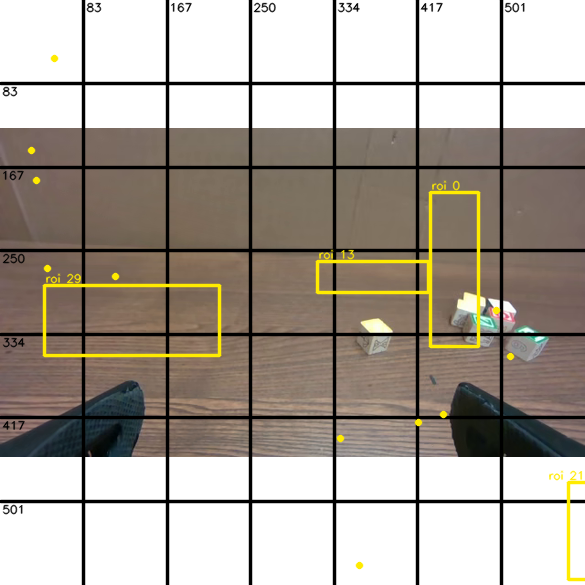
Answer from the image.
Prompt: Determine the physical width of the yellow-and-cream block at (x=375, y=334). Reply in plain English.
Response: That'd be about 4.0 cm.

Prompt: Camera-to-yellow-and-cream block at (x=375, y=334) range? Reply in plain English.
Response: Maybe 35.7 cm.

